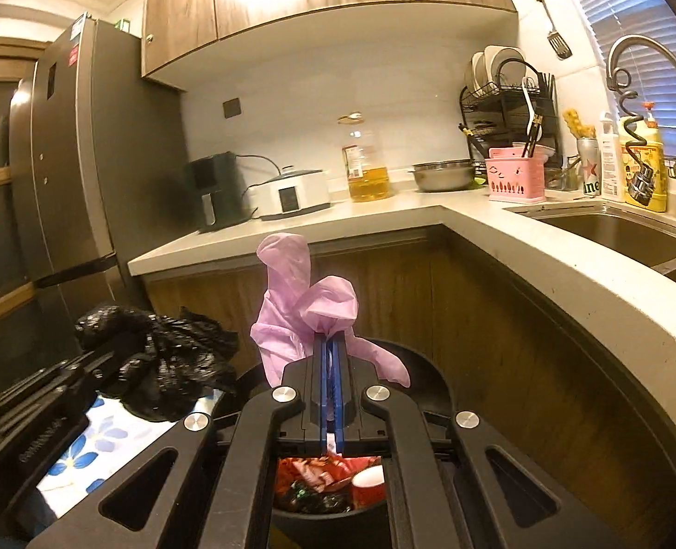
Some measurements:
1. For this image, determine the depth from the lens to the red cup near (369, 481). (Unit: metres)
0.254m, roughly.
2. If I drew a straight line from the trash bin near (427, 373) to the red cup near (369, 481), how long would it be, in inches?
My estimate is 5.5in.
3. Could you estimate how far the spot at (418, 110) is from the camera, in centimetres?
About 107.5cm from the camera.
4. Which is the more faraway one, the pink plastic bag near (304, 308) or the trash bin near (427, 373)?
The trash bin sits farther back.
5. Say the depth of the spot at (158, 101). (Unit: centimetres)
Its depth is about 90.1cm.
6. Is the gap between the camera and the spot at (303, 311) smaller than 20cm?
Yep.
